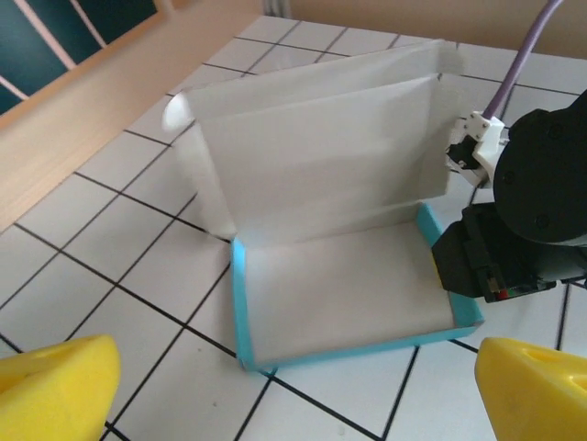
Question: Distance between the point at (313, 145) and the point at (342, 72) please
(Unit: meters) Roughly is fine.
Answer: ~0.06 m

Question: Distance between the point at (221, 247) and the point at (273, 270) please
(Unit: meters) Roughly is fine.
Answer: ~0.07 m

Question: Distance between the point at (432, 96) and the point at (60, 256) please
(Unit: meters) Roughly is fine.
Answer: ~0.43 m

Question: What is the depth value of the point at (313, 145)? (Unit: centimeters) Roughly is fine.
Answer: ~30 cm

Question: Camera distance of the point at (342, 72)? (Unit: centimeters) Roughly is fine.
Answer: ~26 cm

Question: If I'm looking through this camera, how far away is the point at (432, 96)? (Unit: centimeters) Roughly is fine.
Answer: ~28 cm

